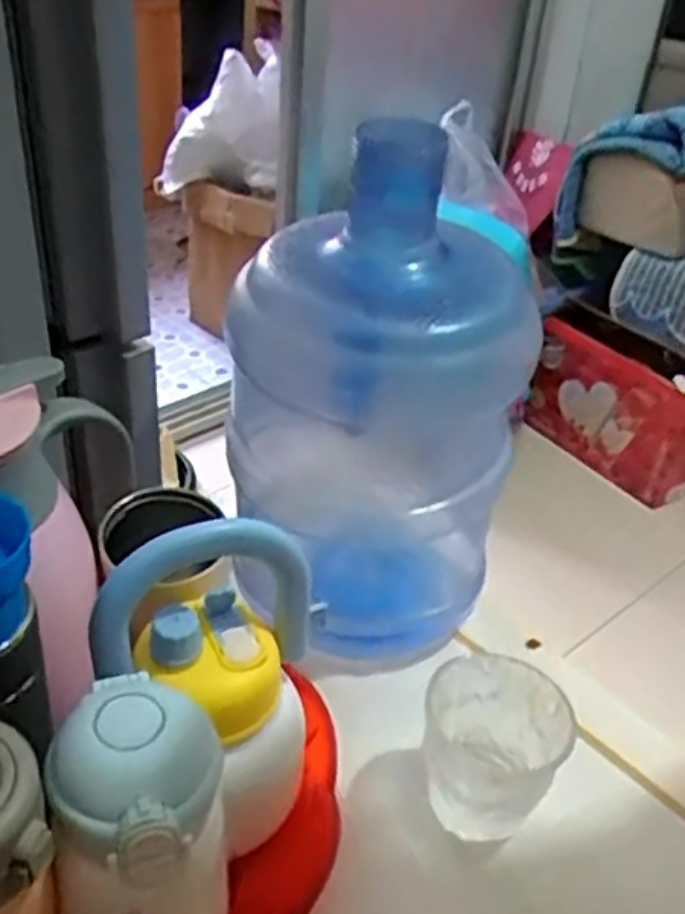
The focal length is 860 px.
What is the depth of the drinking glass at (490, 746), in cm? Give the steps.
Endpoints: (495, 652), (495, 842)
Real span: about 11.2 cm
Span in pixels = 842 - 652 = 190 px
Distance = focal length * real span / span in pixels = 860 * 11.2 / 190 = 50.7 cm
